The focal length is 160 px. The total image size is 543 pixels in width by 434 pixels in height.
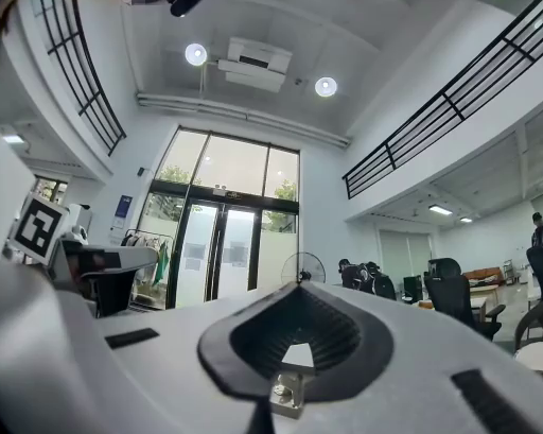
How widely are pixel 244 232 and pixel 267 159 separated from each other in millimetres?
2052

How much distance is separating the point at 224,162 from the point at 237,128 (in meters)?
0.99

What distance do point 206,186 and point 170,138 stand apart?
66.24 inches

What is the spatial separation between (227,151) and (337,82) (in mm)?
3608

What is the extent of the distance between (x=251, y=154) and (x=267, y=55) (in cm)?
243.0

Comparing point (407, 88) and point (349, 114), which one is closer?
point (407, 88)

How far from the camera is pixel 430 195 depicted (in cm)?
240.7

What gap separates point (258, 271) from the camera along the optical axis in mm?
3262

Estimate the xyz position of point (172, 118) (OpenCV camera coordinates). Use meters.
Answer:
(-2.792, -2.585, 3.594)

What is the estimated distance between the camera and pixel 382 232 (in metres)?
3.91

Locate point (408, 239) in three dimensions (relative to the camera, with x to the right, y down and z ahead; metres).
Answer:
(4.507, 0.846, 4.118)

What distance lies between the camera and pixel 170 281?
2.77m

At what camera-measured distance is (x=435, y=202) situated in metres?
2.58

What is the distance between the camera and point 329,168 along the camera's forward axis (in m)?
4.05

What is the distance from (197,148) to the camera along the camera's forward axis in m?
3.78

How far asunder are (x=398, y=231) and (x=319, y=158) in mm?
3430

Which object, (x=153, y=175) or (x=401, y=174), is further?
(x=153, y=175)

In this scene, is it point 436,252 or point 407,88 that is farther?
point 436,252

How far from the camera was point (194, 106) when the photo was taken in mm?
3390

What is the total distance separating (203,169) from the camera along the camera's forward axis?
12.096 ft

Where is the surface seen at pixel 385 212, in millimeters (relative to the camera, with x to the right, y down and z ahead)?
(3038, -68, 3600)
